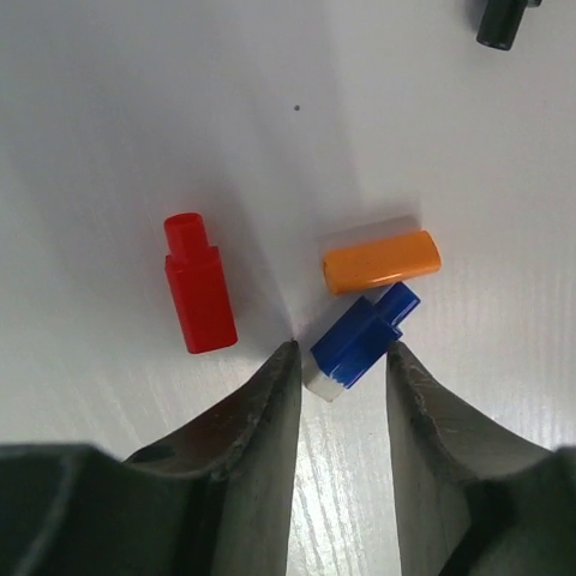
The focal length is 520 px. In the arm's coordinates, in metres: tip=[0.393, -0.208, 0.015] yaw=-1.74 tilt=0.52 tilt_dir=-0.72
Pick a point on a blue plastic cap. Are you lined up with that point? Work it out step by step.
Blue plastic cap: pixel (363, 340)
Where the gripper would land: (342, 351)
Offset right in the picture: about 0.004 m
Offset up in the picture: about 0.005 m
Picture right, in the arm's axes = (cos(yaw), sin(yaw)) = (cos(-1.74), sin(-1.74)) = (-0.168, -0.986)
Picture up, in the arm's axes = (-sin(yaw), cos(yaw)) = (0.986, -0.168)
Move = offset right * picture right + offset up * picture up = 0.004 * (-0.168, -0.986) + 0.005 * (0.986, -0.168) = (0.004, -0.005) m
Goal = tip + move = (0.393, -0.208) + (0.004, -0.005) = (0.397, -0.213) m
Distance to move = sqrt(0.004^2 + (-0.005)^2) = 0.006 m
Lined up (within 0.02 m)? 0.006 < 0.02, so yes
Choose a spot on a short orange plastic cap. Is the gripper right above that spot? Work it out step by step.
Short orange plastic cap: pixel (381, 262)
Where the gripper would land: (342, 351)
Offset right in the picture: about 0.009 m
Offset up in the picture: about 0.028 m
Picture right, in the arm's axes = (cos(yaw), sin(yaw)) = (cos(-1.74), sin(-1.74)) = (-0.168, -0.986)
Picture up, in the arm's axes = (-sin(yaw), cos(yaw)) = (0.986, -0.168)
Move = offset right * picture right + offset up * picture up = 0.009 * (-0.168, -0.986) + 0.028 * (0.986, -0.168) = (0.026, -0.014) m
Goal = tip + move = (0.393, -0.208) + (0.026, -0.014) = (0.419, -0.222) m
Distance to move = sqrt(0.026^2 + (-0.014)^2) = 0.030 m
Lined up (within 0.02 m)? 0.030 >= 0.02, so no
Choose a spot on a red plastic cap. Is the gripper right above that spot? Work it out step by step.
Red plastic cap: pixel (198, 286)
Where the gripper would land: (342, 351)
Offset right in the picture: about -0.037 m
Offset up in the picture: about 0.028 m
Picture right, in the arm's axes = (cos(yaw), sin(yaw)) = (cos(-1.74), sin(-1.74)) = (-0.168, -0.986)
Picture up, in the arm's axes = (-sin(yaw), cos(yaw)) = (0.986, -0.168)
Move = offset right * picture right + offset up * picture up = -0.037 * (-0.168, -0.986) + 0.028 * (0.986, -0.168) = (0.034, 0.032) m
Goal = tip + move = (0.393, -0.208) + (0.034, 0.032) = (0.427, -0.176) m
Distance to move = sqrt(0.034^2 + 0.032^2) = 0.047 m
Lined up (within 0.02 m)? 0.047 >= 0.02, so no
